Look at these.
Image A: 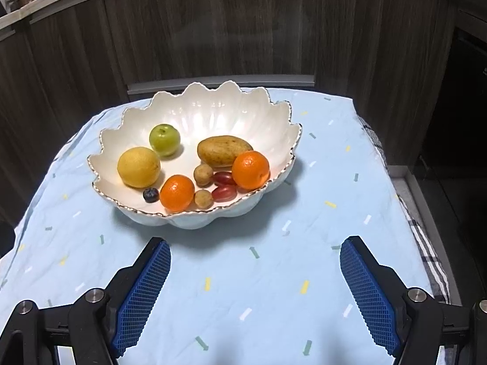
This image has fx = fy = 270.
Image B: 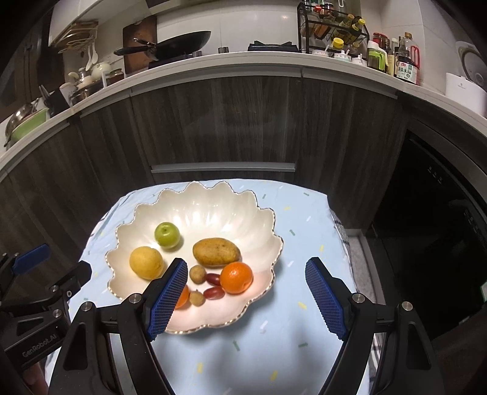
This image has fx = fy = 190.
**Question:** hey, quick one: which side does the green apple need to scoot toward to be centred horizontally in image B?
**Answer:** right

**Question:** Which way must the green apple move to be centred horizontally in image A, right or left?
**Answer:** right

